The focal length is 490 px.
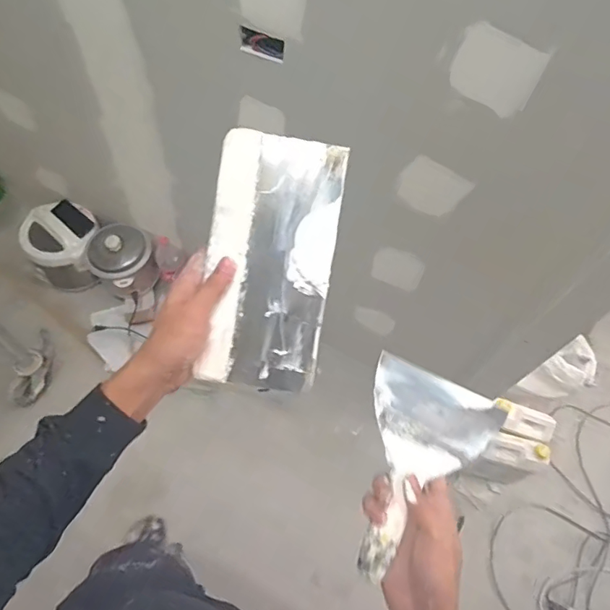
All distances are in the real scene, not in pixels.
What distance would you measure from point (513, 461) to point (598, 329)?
0.799 m

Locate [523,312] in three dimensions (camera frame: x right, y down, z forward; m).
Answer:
(0.483, 0.017, 1.077)

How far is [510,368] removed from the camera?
47.06 inches

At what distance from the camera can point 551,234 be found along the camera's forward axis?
921 millimetres

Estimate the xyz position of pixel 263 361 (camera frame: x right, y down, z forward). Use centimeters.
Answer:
(-4.1, 5.5, 47.9)

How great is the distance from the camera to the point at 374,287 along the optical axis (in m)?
1.522

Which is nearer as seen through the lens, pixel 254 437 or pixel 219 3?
pixel 219 3

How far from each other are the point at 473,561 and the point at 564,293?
3.002 feet

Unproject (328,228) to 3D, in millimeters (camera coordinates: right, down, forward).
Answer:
(23, -75, 474)

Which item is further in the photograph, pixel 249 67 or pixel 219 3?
pixel 249 67

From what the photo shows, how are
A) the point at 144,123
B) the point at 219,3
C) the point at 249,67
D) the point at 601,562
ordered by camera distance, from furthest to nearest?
the point at 601,562 → the point at 144,123 → the point at 249,67 → the point at 219,3

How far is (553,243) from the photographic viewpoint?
0.928 meters

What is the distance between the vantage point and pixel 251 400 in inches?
63.11

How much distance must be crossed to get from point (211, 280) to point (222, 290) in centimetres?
1.5

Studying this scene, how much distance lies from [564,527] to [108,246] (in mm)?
1685

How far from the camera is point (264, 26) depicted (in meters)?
0.870

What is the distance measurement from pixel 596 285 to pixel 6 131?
179.9 cm

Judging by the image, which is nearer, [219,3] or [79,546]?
[219,3]

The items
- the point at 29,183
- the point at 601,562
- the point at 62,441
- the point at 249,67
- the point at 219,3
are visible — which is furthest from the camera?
the point at 29,183

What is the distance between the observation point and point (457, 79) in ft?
2.596

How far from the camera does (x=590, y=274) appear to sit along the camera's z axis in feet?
2.962

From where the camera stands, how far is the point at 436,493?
0.486m

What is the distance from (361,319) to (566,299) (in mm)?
688
